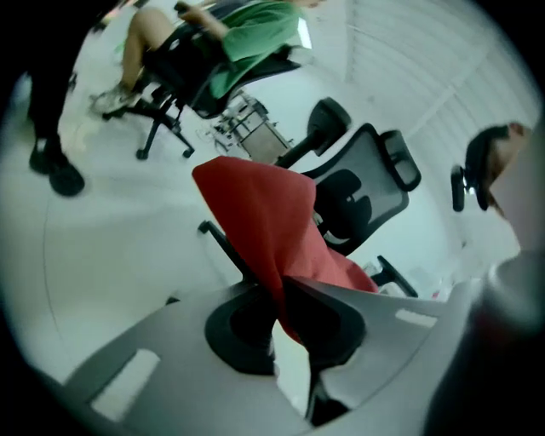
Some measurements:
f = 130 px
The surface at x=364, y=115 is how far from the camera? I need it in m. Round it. Roughly 1.7 metres
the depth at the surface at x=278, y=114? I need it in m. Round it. Roughly 2.3 metres
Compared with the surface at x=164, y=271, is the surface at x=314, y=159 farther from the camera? Yes
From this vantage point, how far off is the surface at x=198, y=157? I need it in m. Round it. Roughly 0.9 metres
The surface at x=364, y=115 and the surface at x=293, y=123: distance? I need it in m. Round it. Roughly 1.4 metres
